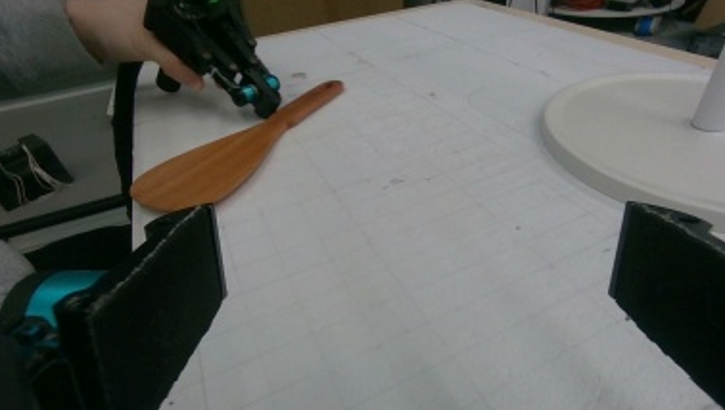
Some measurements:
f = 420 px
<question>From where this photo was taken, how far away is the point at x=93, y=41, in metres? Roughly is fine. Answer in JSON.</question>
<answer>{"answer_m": 0.37}</answer>
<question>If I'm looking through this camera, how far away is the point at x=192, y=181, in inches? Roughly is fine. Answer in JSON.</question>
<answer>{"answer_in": 11}</answer>
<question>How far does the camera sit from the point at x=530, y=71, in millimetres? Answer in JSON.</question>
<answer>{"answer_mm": 410}</answer>
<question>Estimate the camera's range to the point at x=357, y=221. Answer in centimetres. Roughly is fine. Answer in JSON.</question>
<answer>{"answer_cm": 24}</answer>
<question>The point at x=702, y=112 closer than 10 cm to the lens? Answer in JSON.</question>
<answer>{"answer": false}</answer>
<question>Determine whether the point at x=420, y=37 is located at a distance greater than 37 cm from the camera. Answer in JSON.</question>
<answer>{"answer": true}</answer>
